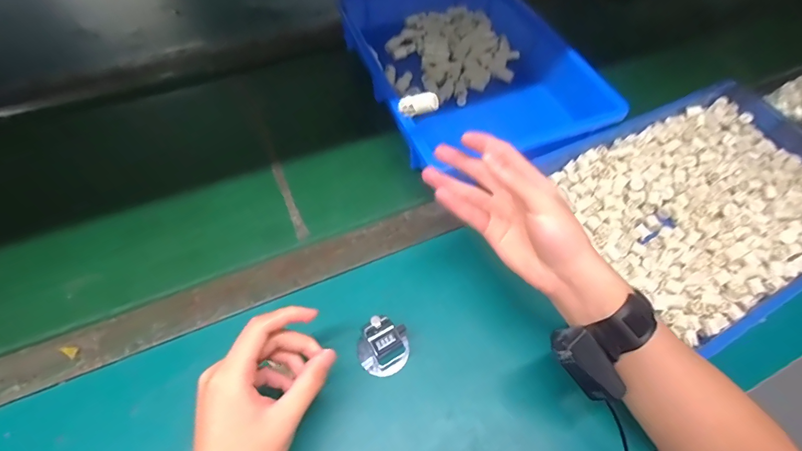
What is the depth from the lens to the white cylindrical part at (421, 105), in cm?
44.2
